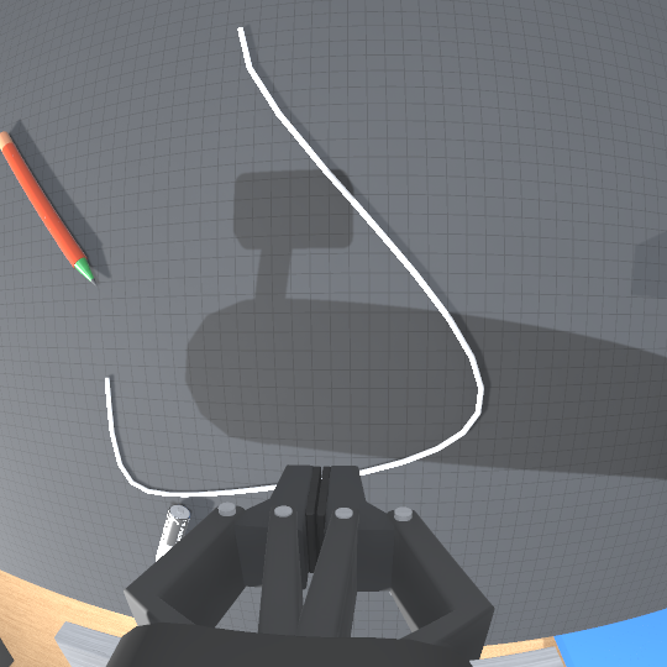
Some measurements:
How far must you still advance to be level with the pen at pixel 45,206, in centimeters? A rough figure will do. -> 10
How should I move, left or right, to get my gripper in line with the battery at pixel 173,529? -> left
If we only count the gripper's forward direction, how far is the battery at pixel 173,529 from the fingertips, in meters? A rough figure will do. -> 0.08
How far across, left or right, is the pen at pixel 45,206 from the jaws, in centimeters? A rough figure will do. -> left by 18
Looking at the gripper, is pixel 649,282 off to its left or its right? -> right
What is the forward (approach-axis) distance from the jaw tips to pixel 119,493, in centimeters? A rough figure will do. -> 10
